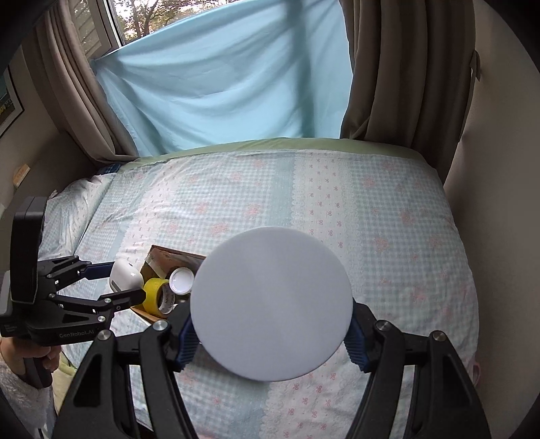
distance camera to the spot at <113, 117>	80.7 cm
camera-to-spot at <203, 179> distance	69.9 cm
the spot at <228, 222> vs the spot at <265, 315> nearer	The spot at <265, 315>
farther item, the spot at <131, 195> vs the spot at <143, 130>	The spot at <143, 130>
the spot at <283, 89> camera distance	75.0 cm
distance the spot at <228, 222> to the spot at <143, 130>	101.0 cm
distance between the spot at <283, 89> and the spot at <113, 117>	97.2 cm
the spot at <131, 195> → the spot at <265, 315> length	93.1 cm
